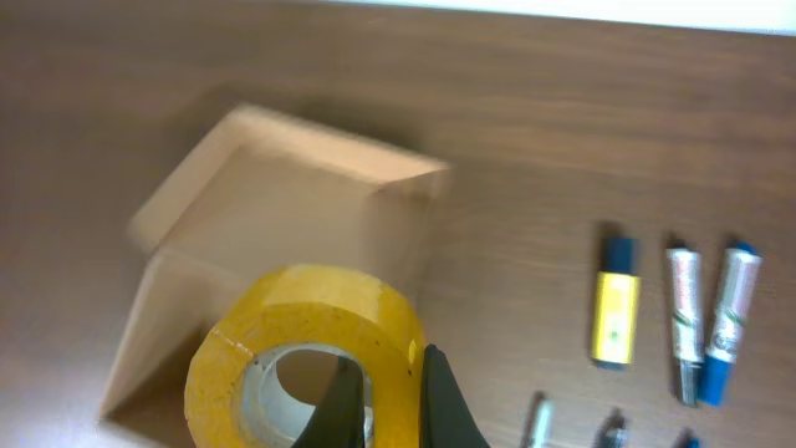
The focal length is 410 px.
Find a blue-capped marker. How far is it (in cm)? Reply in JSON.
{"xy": [741, 260], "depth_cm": 33.8}
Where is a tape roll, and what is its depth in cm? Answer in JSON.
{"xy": [325, 309], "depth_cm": 8.2}
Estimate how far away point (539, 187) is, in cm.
37.9
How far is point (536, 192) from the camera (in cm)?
37.9
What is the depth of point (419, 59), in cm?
40.6
